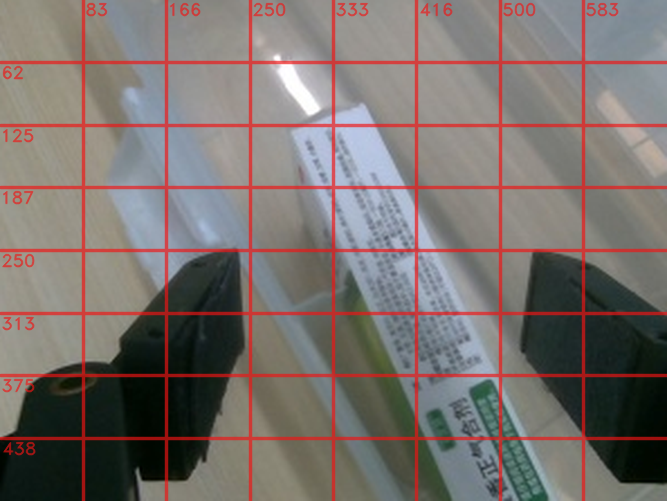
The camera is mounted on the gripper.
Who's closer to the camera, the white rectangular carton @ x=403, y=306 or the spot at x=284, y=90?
the white rectangular carton @ x=403, y=306
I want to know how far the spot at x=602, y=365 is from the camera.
7.8 centimetres
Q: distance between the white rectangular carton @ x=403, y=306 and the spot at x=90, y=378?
9.5 centimetres
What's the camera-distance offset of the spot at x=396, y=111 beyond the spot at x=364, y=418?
4.3 centimetres
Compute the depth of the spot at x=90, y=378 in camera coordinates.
6.6 centimetres
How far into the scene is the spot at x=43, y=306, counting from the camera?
24.0 centimetres
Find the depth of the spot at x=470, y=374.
13.9 centimetres
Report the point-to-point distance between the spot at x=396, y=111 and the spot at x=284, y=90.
6.4 centimetres
